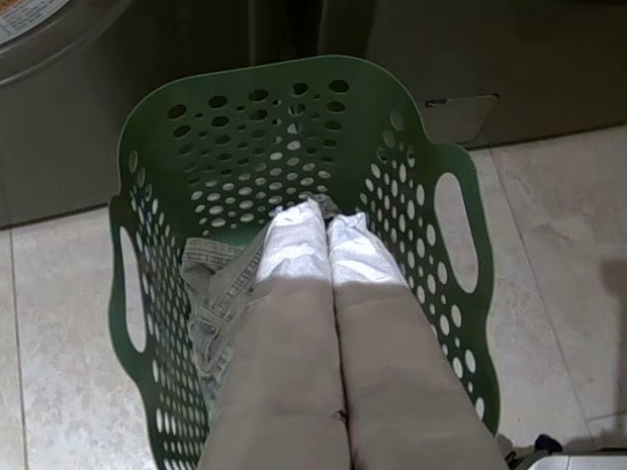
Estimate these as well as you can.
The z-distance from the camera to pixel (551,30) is 72.8cm.
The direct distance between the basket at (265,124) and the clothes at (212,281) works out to 19.3cm.
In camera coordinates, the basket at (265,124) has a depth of 69.1cm.
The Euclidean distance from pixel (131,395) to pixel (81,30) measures 43.4cm.
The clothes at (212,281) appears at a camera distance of 75.8cm.
